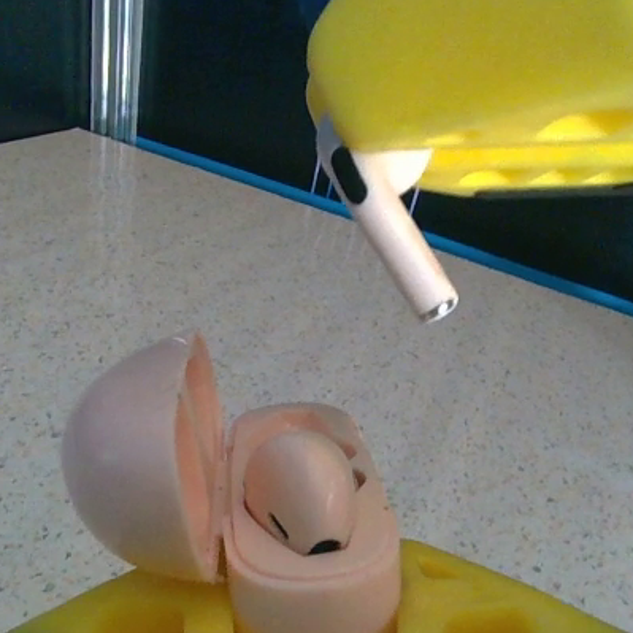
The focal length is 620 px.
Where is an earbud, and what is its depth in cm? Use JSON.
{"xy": [299, 476], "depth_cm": 6.8}
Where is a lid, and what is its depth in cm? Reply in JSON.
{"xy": [143, 433], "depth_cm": 6.3}
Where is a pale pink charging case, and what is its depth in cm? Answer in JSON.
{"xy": [154, 476], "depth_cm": 6.1}
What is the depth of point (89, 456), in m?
0.065
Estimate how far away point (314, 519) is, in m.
0.066
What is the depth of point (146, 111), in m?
0.715
